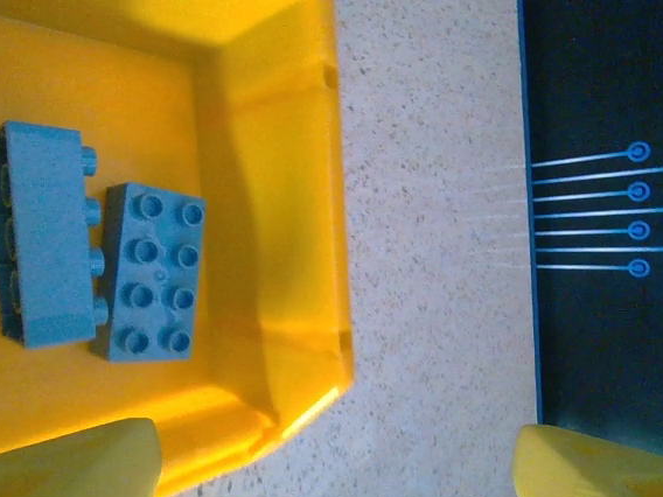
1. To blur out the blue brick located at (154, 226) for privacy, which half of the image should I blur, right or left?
left
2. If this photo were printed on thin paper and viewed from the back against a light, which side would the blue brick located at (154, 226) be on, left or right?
right
